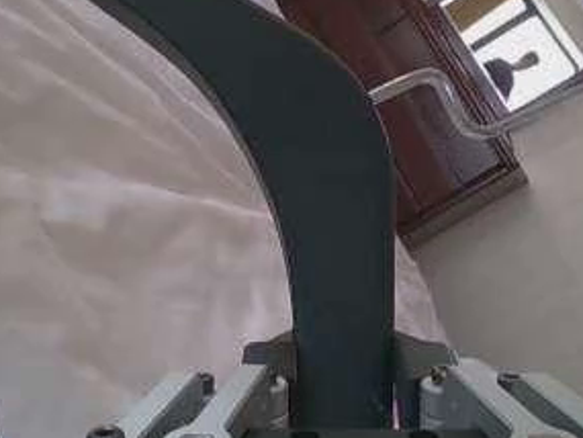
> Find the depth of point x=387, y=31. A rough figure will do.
~3.2 m
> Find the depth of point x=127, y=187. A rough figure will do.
~0.6 m
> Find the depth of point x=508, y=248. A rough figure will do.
~3.4 m
